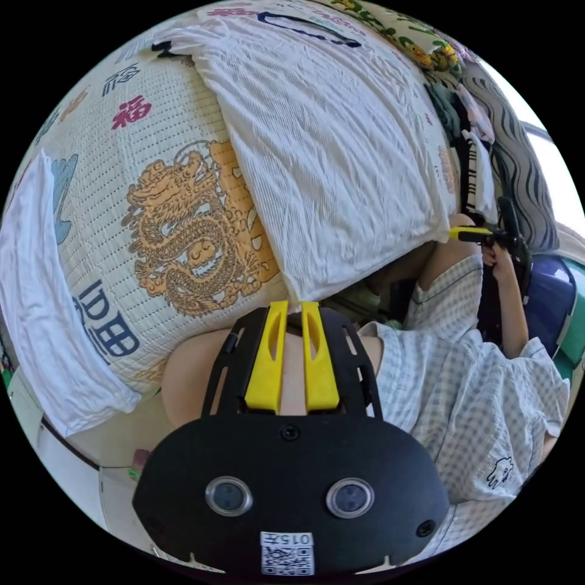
**Question:** is the spot at pixel column 216, row 242 further away than 10 cm from cam
(1) No (2) Yes
**Answer:** (2) Yes

**Question:** Camera-to-spot at pixel column 280, row 283 range?
(1) 41 cm (2) 24 cm (3) 14 cm (4) 71 cm
**Answer:** (2) 24 cm

**Question:** What depth does the camera see the spot at pixel column 364, row 230 at?
(1) 6 cm (2) 3 cm (3) 28 cm (4) 13 cm
**Answer:** (3) 28 cm

**Question:** Can you tell how far the spot at pixel column 390, row 345 is from the camera?
(1) 31 cm (2) 20 cm (3) 46 cm (4) 70 cm
**Answer:** (1) 31 cm

**Question:** Next: the spot at pixel column 231, row 205 or the spot at pixel column 339, row 389, which is closer to the camera?
(1) the spot at pixel column 339, row 389 (2) the spot at pixel column 231, row 205
**Answer:** (1) the spot at pixel column 339, row 389

**Question:** What's the range from the camera to the spot at pixel column 348, row 221?
(1) 17 cm (2) 26 cm (3) 11 cm (4) 7 cm
**Answer:** (2) 26 cm

